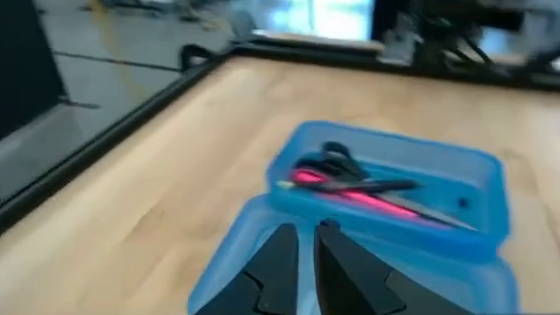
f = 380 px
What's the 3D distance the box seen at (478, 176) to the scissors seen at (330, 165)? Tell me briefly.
approx 0.154 m
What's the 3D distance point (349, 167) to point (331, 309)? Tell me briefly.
approx 0.345 m
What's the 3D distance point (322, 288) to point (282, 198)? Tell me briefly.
approx 0.255 m
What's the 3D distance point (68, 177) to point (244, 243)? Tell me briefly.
approx 0.246 m
